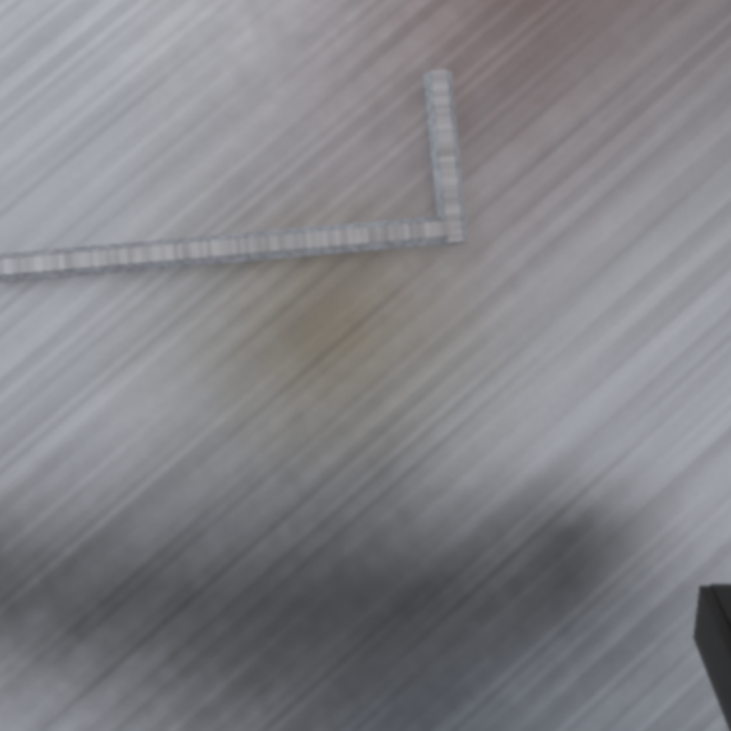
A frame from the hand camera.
[request] Tell me the horizontal and vertical moves to align the end effector with the surface at x=205, y=305. I need it in inches.
[reply] Left 0.4 inches; up 0.7 inches.
[request] Along the direction of approach, how far does the surface at x=205, y=305 lie ahead of the tips?
[A] 1.2 inches [B] 0.3 inches [C] 0.6 inches [D] 0.1 inches
[reply] [A]
[request] What lateral and vertical jog brings the TCP onto the line toward the surface at x=476, y=19?
[A] right 0.8 inches; up 1.8 inches [B] right 0.8 inches; down 1.8 inches [C] left 0.8 inches; up 1.8 inches [D] left 0.8 inches; down 1.8 inches
[reply] [A]
